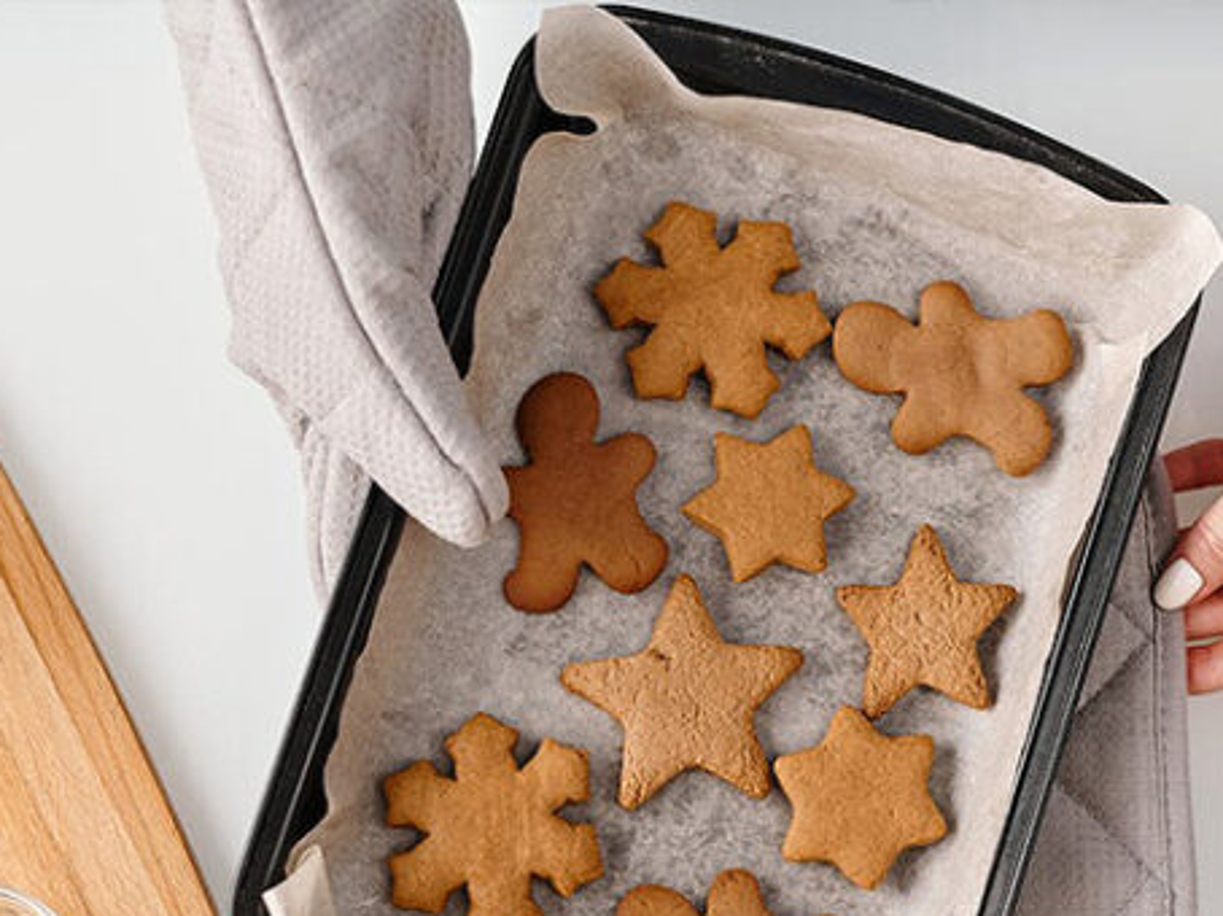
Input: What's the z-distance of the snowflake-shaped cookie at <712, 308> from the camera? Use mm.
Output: About 939 mm from the camera.
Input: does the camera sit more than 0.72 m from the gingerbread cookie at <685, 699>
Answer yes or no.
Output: Yes.
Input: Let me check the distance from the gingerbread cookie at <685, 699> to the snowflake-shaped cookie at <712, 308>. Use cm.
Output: About 14 cm, straight-line.
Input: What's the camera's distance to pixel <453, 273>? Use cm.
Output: About 91 cm from the camera.
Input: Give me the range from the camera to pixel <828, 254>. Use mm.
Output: Maybe 953 mm.
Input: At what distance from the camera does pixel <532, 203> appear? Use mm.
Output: Estimated at 932 mm.
